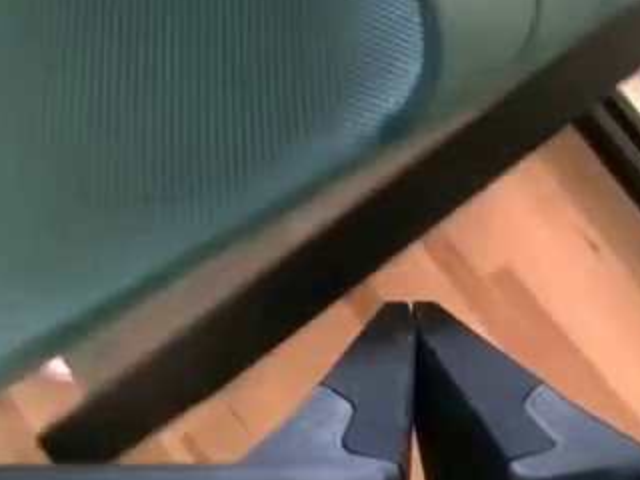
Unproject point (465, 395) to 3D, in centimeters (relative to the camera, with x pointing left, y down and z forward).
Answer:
(-1.6, 1.7, 7.2)

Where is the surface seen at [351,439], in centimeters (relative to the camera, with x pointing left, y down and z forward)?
(-0.3, 1.9, 6.3)

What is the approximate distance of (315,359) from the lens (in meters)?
0.29

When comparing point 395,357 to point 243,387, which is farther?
point 243,387

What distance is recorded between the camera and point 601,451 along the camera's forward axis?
0.06 metres

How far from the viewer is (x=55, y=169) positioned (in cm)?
10.8

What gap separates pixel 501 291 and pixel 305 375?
9.8cm

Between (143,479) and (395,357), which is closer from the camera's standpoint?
(143,479)

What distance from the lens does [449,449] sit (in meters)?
0.08

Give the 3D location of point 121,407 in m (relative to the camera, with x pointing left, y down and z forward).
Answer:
(0.031, 0.026, 0.104)

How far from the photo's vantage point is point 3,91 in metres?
0.12

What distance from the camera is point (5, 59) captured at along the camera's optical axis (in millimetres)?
119

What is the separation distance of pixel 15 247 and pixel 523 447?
0.08m

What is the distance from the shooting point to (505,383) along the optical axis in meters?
0.07

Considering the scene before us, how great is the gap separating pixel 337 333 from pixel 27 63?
198 millimetres

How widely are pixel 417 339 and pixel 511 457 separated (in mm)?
30

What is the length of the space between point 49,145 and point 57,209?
1.1 cm

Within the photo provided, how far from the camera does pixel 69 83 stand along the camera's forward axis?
11.1 centimetres

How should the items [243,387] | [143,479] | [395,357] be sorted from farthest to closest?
1. [243,387]
2. [395,357]
3. [143,479]

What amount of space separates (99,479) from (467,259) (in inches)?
10.87

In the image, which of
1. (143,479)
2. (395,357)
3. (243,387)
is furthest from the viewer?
(243,387)

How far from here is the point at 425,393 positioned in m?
0.09

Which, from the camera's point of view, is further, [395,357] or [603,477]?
[395,357]
